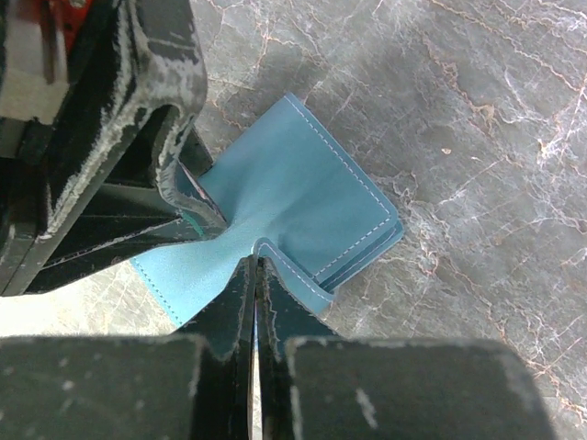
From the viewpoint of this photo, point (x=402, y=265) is 182 millimetres away.
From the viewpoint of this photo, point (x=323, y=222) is 162 millimetres away.
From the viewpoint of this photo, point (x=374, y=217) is 160 millimetres away.
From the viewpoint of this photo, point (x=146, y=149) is 76 millimetres away.
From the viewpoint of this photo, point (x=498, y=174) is 175 millimetres away.
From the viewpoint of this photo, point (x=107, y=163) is 62 millimetres away.
